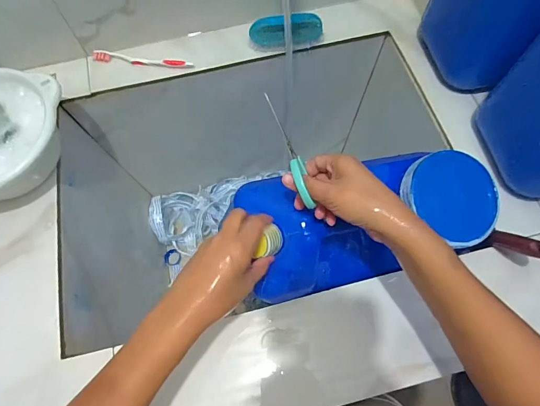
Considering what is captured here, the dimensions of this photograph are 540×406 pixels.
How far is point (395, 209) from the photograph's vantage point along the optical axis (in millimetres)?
317

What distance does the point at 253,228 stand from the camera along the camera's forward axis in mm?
344

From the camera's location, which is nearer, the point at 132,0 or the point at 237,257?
the point at 237,257

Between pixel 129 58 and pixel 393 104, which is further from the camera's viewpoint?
pixel 393 104

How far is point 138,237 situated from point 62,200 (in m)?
0.342

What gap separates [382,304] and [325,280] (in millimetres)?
76

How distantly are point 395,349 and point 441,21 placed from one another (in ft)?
1.533

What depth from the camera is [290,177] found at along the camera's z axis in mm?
356

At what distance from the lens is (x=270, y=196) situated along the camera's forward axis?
42.2 centimetres

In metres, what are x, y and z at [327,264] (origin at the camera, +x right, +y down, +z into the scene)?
(0.076, 0.080, 0.457)

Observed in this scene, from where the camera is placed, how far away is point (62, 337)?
438 millimetres

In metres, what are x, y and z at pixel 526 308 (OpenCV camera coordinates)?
(0.331, 0.136, 0.457)

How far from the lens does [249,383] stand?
0.414 meters

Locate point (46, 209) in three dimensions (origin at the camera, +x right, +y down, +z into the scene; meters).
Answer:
(-0.329, 0.010, 0.503)

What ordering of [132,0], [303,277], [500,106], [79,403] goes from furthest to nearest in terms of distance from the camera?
[132,0]
[500,106]
[303,277]
[79,403]

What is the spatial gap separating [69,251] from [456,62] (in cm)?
63.6

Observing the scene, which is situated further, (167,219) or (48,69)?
(167,219)

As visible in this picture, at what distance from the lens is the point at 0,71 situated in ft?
1.654

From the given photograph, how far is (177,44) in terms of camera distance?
2.065 feet

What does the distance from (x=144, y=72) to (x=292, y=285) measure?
449 mm

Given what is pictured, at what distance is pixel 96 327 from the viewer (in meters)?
0.501

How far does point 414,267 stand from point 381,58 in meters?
0.503

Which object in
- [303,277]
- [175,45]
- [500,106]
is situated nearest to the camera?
[303,277]
